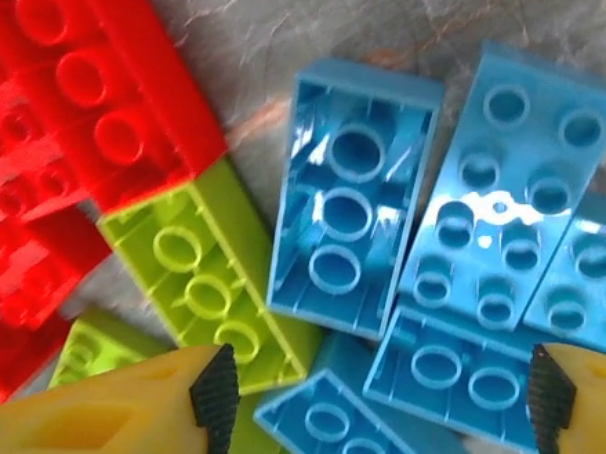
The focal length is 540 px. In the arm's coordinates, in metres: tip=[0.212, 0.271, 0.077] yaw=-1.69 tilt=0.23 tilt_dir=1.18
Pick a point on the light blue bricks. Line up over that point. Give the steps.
Light blue bricks: at (499, 198)
Going straight down, the gripper lands at: (417, 250)
Offset right in the picture ≈ 0.017 m
Offset up in the picture ≈ 0.015 m
Picture right, in the arm's axes = (cos(yaw), sin(yaw)) = (cos(-1.69), sin(-1.69)) = (-0.119, -0.993)
Picture up, in the arm's axes = (-sin(yaw), cos(yaw)) = (0.993, -0.119)
Move = offset right · picture right + offset up · picture up = 0.017 · (-0.119, -0.993) + 0.015 · (0.993, -0.119) = (0.013, -0.019) m
New position = tip + move = (0.212, 0.271) + (0.013, -0.019) = (0.225, 0.252) m
Length of the move = √(0.013² + (-0.019)²) = 0.023 m
Already lined up (within 0.02 m)? 0.023 ≥ 0.02, so no
